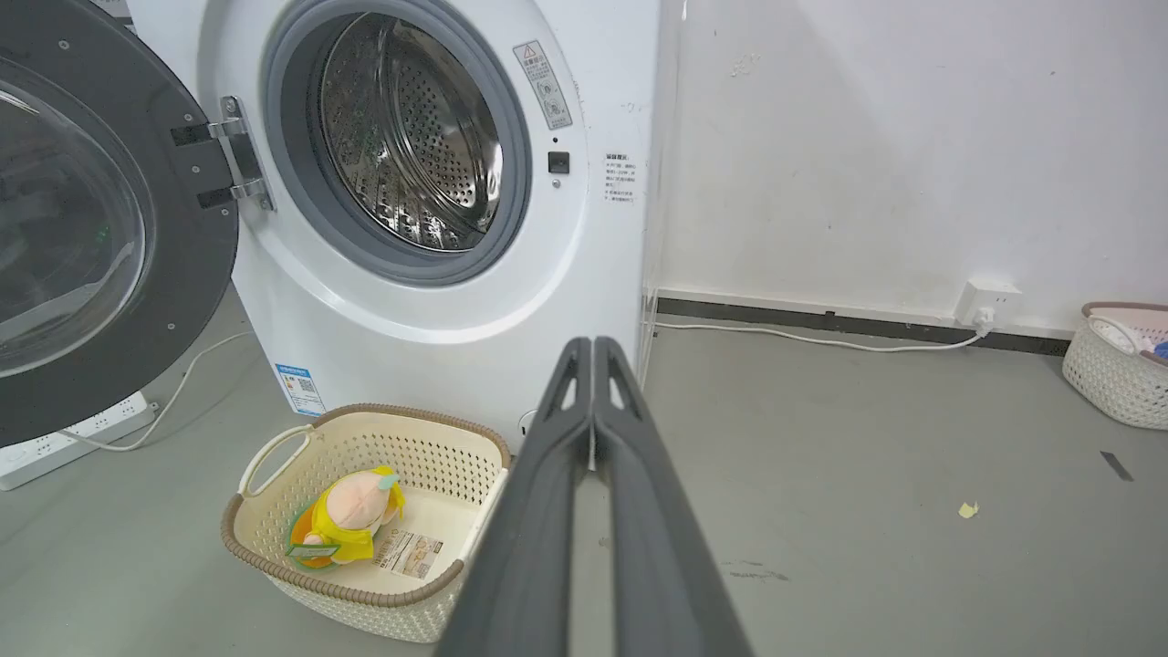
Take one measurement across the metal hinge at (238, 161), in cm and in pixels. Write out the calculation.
Actual size ≈ 11.3 cm
Edge pixels: (220, 103), (250, 197)
Apparent size = √((250 − 220)² + (197 − 103)²) = 99 px
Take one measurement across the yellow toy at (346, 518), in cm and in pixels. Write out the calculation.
Actual size ≈ 8.4 cm
Edge pixels: (322, 494), (372, 544)
Apparent size = √((372 − 322)² + (544 − 494)²) = 71 px
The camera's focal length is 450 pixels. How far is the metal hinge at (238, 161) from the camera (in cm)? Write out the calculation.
Depth = focal length × actual size ÷ apparent size = 450 × 11.3 ÷ 99 = 51.4 cm
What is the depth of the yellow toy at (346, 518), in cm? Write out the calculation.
Depth = focal length × actual size ÷ apparent size = 450 × 8.4 ÷ 71 = 53.2 cm
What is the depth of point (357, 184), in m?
0.64
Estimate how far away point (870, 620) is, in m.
0.52
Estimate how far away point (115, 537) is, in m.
0.62
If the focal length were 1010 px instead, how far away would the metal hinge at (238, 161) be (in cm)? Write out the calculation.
Depth = focal length × actual size ÷ apparent size = 1010 × 11.3 ÷ 99 = 115.3 cm
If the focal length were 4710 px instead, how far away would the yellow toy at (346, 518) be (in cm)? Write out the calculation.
Depth = focal length × actual size ÷ apparent size = 4710 × 8.4 ÷ 71 = 557.2 cm
